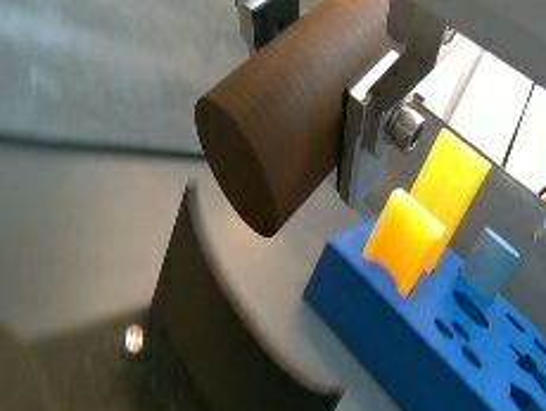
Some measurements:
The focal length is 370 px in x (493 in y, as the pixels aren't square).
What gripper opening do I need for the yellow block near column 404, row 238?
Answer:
4.7 cm
